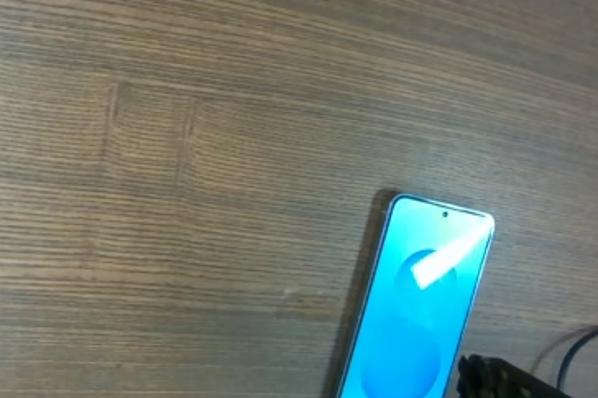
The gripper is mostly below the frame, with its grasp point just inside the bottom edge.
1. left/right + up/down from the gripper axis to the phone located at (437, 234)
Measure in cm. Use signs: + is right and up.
(+11.8, -7.8)
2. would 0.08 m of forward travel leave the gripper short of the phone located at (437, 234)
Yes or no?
Yes.
